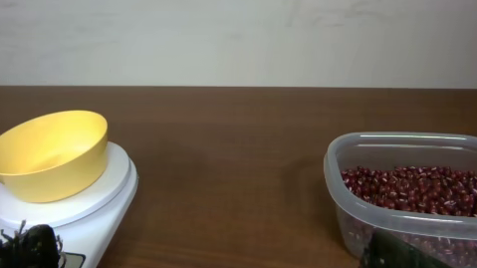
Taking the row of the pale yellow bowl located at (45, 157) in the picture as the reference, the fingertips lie below it.
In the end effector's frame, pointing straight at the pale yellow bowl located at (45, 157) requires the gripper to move down.
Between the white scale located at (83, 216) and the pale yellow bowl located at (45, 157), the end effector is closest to the white scale.
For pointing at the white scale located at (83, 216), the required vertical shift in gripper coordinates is down.
